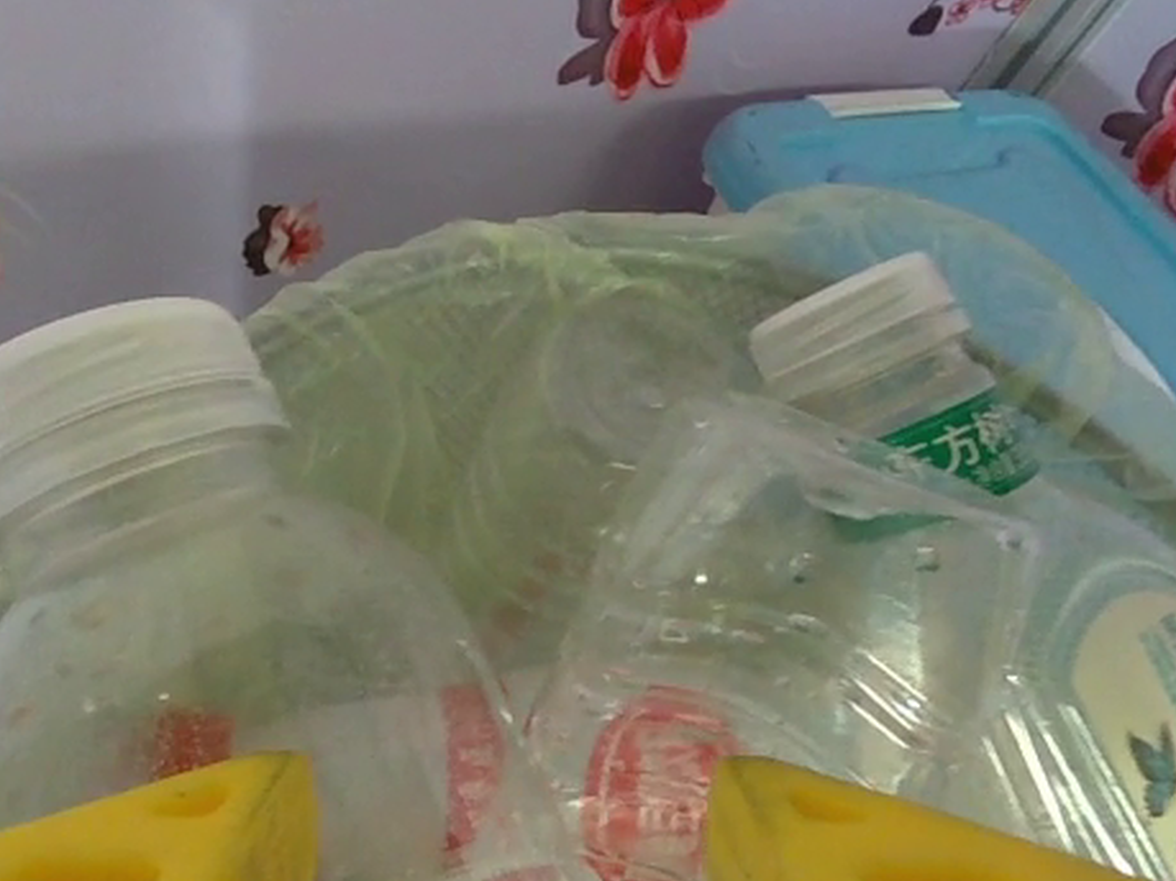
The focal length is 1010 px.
How long is the white ribbed cap at (882, 318)? Report lengths in inches.
Answer: 1.5
Quick check: width of the white ribbed cap at (882, 318)? Report lengths in inches.
Answer: 0.7
the depth at the white ribbed cap at (882, 318)? Report lengths in inches.
Answer: 7.5
